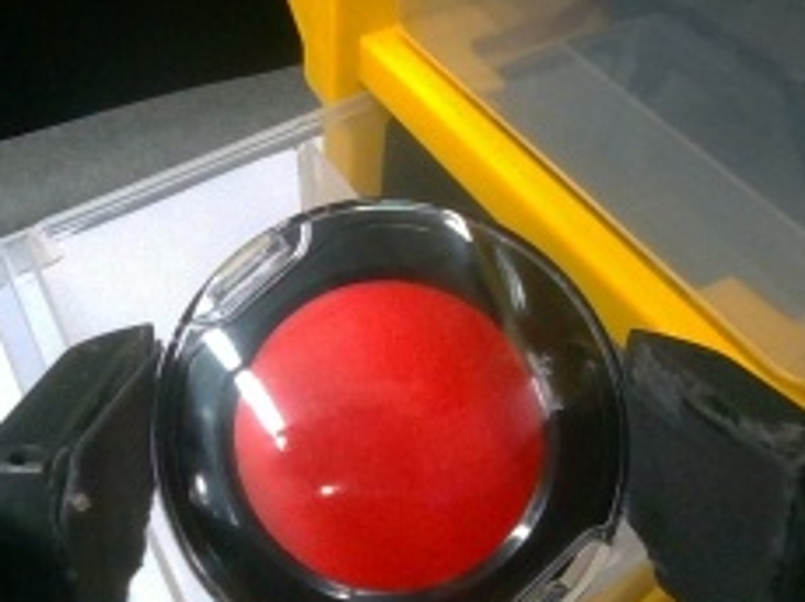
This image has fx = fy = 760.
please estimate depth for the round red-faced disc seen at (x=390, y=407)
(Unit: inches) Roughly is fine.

3

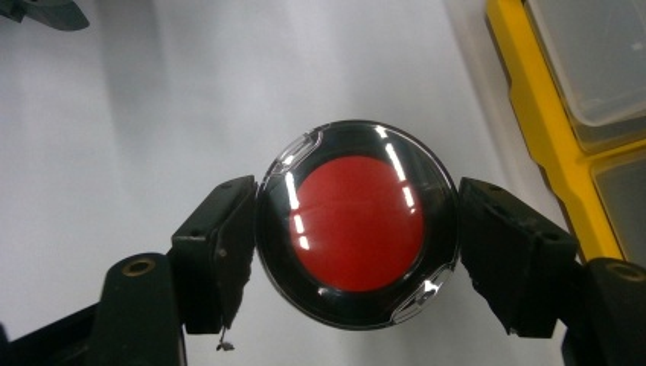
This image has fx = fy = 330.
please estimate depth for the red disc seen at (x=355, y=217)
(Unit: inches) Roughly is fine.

3

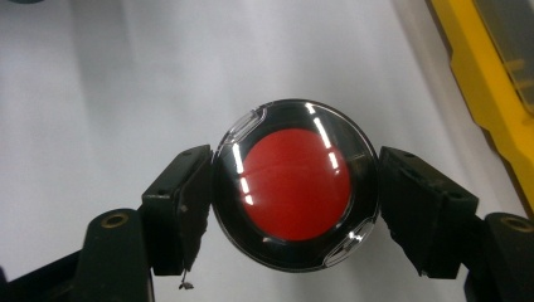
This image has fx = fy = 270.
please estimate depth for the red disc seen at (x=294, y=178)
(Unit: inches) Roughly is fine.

3

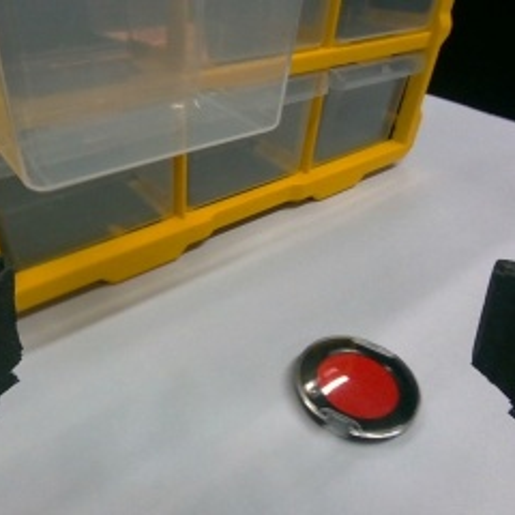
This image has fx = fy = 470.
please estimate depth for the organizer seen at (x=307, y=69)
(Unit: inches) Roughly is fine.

12

